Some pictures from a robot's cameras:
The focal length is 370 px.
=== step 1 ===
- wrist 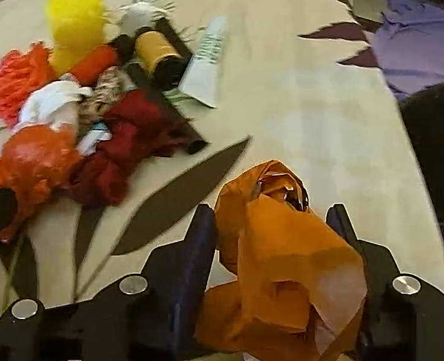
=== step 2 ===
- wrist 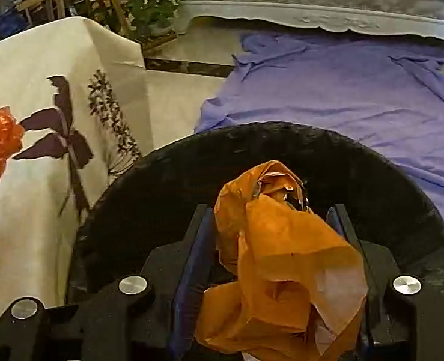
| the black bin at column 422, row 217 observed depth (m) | 0.238 |
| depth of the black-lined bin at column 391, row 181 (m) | 0.267 |
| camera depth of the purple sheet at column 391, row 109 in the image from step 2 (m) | 1.156 |
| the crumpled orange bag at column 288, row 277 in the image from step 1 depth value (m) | 0.080 |
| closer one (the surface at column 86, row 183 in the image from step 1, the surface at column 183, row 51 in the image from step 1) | surface at column 86, row 183 in the image from step 1 |
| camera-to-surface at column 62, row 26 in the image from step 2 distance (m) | 0.420 |
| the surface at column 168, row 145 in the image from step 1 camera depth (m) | 0.197 |
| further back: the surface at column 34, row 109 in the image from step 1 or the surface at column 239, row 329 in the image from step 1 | surface at column 34, row 109 in the image from step 1 |
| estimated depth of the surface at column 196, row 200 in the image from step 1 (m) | 0.180 |
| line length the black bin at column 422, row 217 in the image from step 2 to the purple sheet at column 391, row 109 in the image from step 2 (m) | 1.051 |
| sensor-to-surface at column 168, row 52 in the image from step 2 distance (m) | 1.678 |
